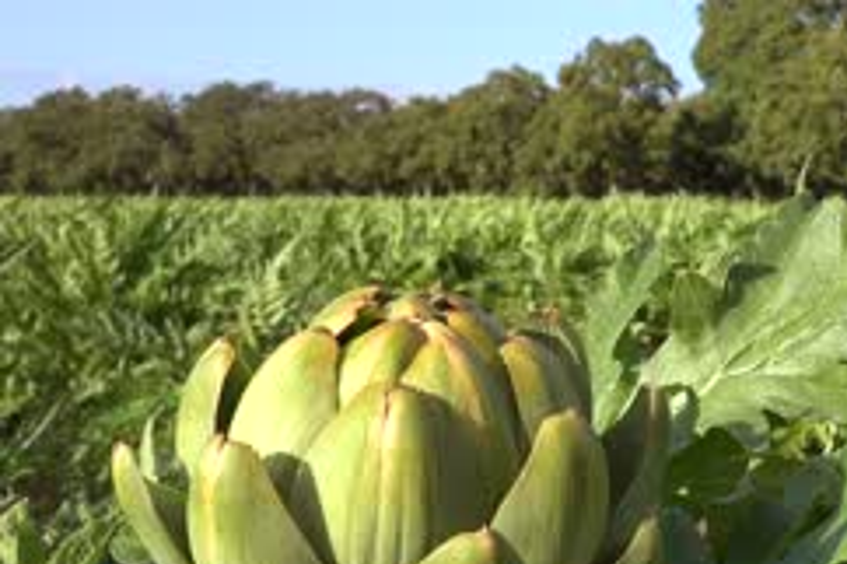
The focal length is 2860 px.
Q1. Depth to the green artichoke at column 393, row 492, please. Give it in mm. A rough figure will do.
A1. 590 mm

